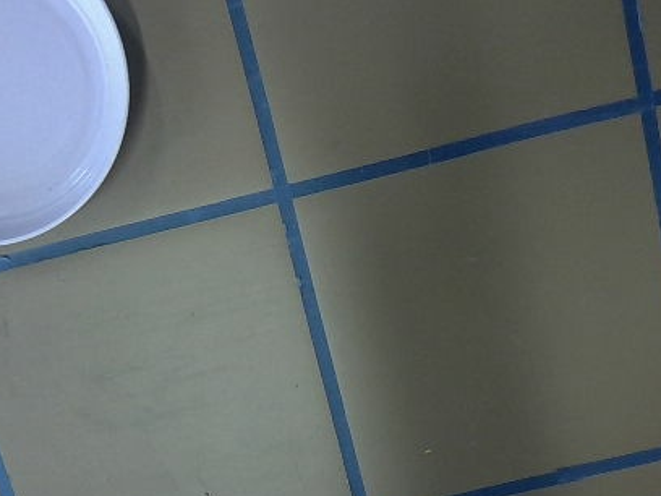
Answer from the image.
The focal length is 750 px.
Prompt: Estimate depth: point 28,297. No need to be exact.
Response: approximately 50cm

Prompt: how far apart point 290,292 and point 28,297
No need to be exact.
Response: approximately 18cm

Prompt: How far into the scene is point 396,237, counting from the camera? No need to be exact.
Response: approximately 50cm

Prompt: What's the camera's distance to point 516,72? No need to be exact.
Response: approximately 48cm

Prompt: What's the depth of point 290,292 in this frame? No need to be exact.
Response: approximately 50cm

Prompt: Depth estimate for point 67,472, please. No need to be exact.
Response: approximately 52cm

Prompt: Estimate the camera's range to point 514,96. No need to be exact.
Response: approximately 48cm

Prompt: Camera-to-point 491,397 range? No need to be exact.
Response: approximately 51cm

